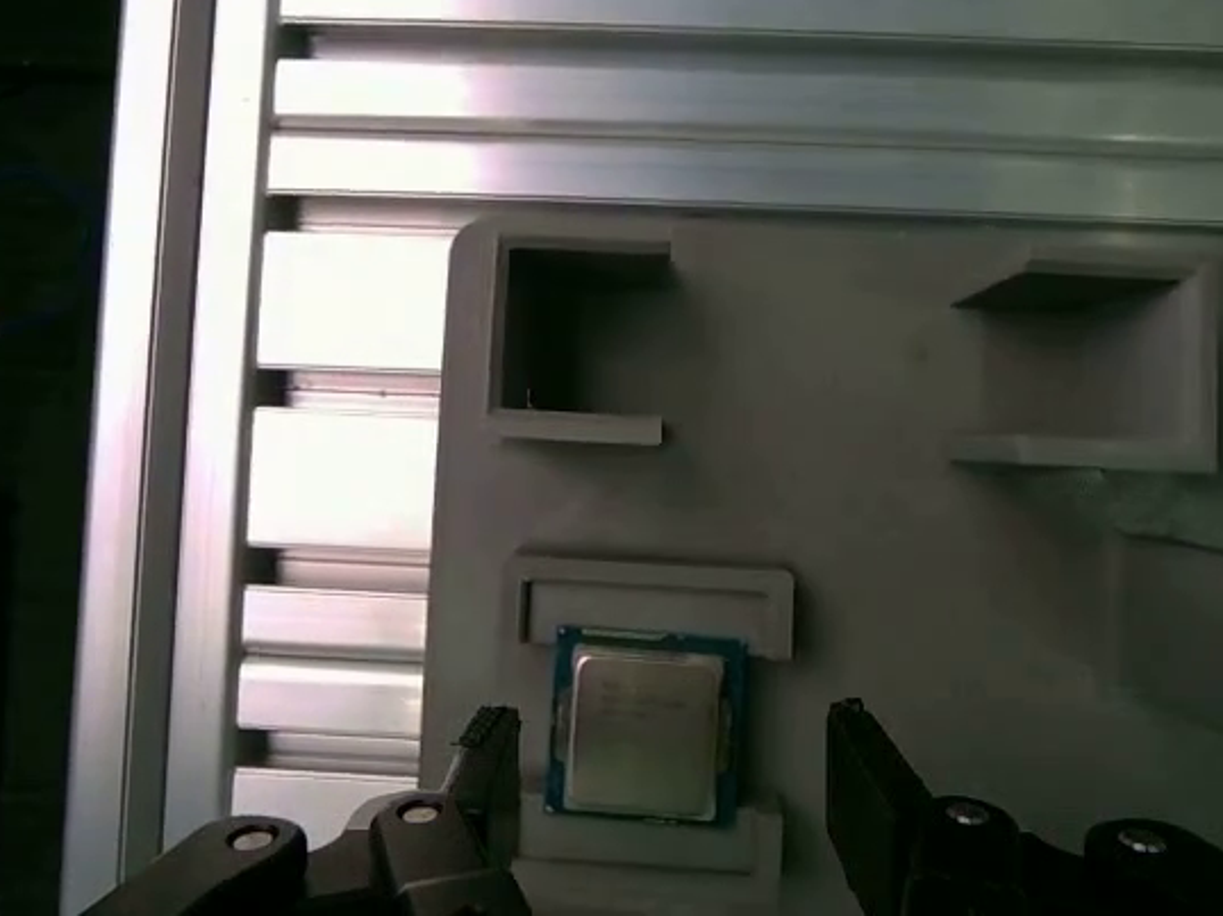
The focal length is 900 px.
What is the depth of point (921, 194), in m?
0.200
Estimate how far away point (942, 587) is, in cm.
18.8
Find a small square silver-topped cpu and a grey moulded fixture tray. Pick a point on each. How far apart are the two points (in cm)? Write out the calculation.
Small square silver-topped cpu: pixel (646, 712), depth ≈ 17.5 cm
Grey moulded fixture tray: pixel (1094, 337), depth ≈ 17.9 cm
Gap in the image plane ≈ 11.6 cm
Depth gap = 17.9 - 17.5 = 0.4 cm
Distance = √(gap in the image plane² + depth gap²) = √(11.6² + 0.4²) = 11.6 cm
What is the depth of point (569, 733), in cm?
17.7
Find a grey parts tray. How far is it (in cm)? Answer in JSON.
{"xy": [853, 448], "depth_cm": 19.0}
